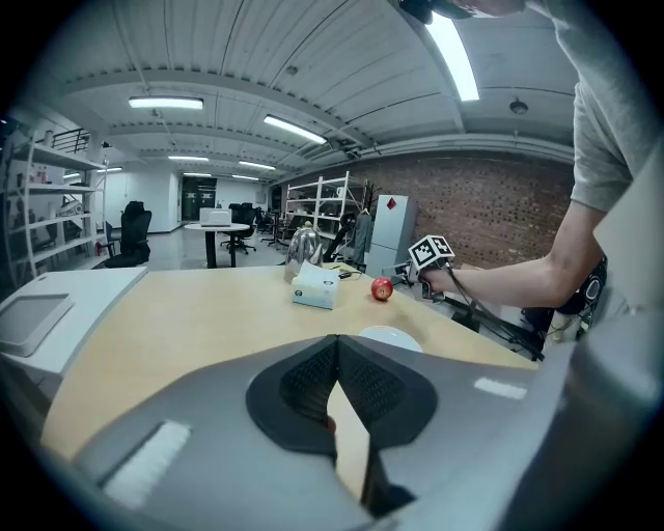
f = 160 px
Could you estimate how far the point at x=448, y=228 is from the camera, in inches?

~84.8 in.

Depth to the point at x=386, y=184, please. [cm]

~292.5 cm.

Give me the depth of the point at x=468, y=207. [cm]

~188.3 cm.

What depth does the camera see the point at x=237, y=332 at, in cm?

~30.2 cm.

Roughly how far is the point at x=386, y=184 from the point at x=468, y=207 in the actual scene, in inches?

~63.9 in.

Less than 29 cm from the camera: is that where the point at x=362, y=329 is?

No.

